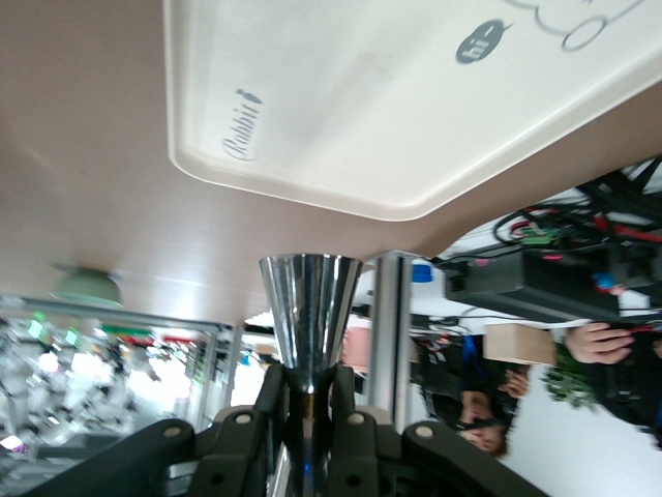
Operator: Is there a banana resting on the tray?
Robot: No, there is no banana on the tray.
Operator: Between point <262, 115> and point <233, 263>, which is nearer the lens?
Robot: point <262, 115>
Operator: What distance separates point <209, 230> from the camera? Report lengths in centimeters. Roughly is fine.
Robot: 51 cm
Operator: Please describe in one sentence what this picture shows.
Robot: The picture shows an upside-down view of a black gripper holding a shiny metal cup near a brown table with a pale tray and a green bowl-like object, with people and equipment in the background.
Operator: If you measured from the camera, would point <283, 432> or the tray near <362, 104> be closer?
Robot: point <283, 432>
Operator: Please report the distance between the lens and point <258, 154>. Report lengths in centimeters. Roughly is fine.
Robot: 31 cm
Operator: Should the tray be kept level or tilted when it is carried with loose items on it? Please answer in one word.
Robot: Level
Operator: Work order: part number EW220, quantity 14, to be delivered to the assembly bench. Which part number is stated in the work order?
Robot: Part number EW220
